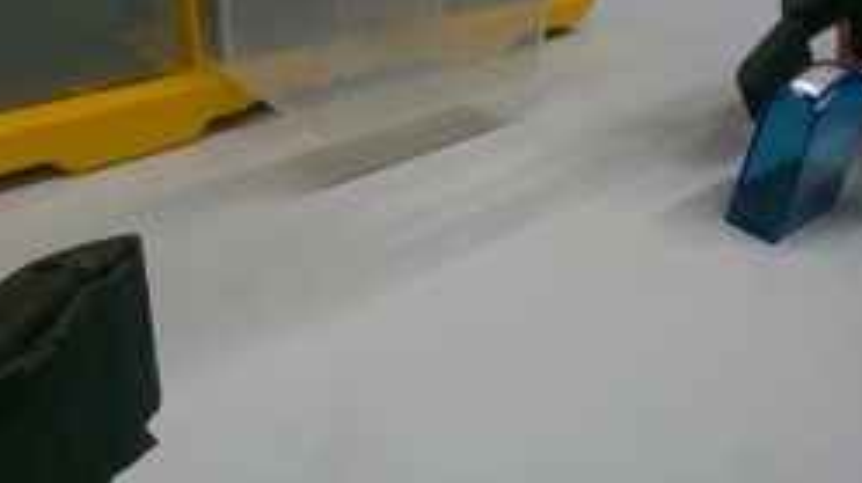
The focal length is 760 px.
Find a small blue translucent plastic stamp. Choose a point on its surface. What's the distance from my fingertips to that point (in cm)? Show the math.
Where the fingertips would meet: at (519, 290), depth ≈ 11.4 cm
Small blue translucent plastic stamp: at (811, 123), depth ≈ 25.2 cm
Ahead = object depth - fingertip depth = 25.2 - 11.4 = 13.8 cm
Right of the fingertips ≈ 11.0 cm
Down from the fingertips ≈ -4.7 cm
Straight-line distance = sqrt(ahead^2 + right^2 + down^2) = sqrt(13.8^2 + 11.0^2 + (-4.7)^2) = 18.3 cm
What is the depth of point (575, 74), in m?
0.405
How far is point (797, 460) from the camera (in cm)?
18.9
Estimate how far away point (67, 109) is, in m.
0.274
